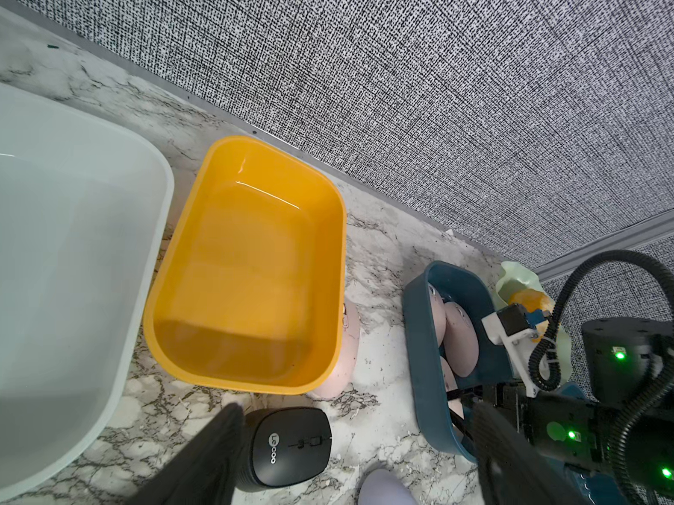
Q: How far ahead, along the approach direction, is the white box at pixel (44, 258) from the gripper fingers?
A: 140 millimetres
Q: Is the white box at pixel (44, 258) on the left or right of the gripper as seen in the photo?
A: left
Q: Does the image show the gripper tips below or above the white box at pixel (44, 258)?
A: below
